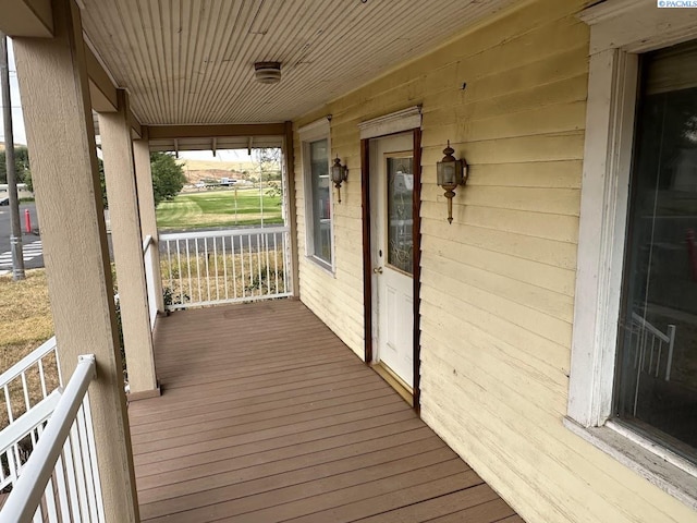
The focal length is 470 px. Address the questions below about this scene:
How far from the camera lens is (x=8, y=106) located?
8.91m

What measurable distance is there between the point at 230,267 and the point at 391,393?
292 inches

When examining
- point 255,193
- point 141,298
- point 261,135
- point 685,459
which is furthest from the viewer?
point 255,193

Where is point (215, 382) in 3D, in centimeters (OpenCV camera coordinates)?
(-110, 100, 384)

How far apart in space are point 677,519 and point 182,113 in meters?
5.01

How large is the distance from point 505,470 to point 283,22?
239 cm

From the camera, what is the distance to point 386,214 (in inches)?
145

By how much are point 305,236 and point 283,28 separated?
12.4ft

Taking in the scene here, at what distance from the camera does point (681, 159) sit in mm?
1458

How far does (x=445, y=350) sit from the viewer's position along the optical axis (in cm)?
280

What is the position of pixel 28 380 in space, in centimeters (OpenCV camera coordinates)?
(-435, 162, 635)

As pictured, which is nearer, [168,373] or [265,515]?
[265,515]

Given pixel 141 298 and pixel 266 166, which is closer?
pixel 141 298

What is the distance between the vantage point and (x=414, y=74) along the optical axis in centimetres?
292

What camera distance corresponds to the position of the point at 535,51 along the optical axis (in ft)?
6.31

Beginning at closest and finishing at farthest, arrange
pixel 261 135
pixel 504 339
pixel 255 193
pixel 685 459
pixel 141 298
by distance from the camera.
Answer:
pixel 685 459, pixel 504 339, pixel 141 298, pixel 261 135, pixel 255 193

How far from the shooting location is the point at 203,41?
235 centimetres

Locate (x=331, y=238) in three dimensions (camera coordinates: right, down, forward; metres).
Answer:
(-0.18, -0.25, 4.94)

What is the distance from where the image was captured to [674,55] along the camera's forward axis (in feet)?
4.79

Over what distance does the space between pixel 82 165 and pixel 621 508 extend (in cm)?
232

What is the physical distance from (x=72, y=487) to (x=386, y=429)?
6.29 feet

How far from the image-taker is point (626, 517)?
5.43 feet

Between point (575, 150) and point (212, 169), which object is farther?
point (212, 169)
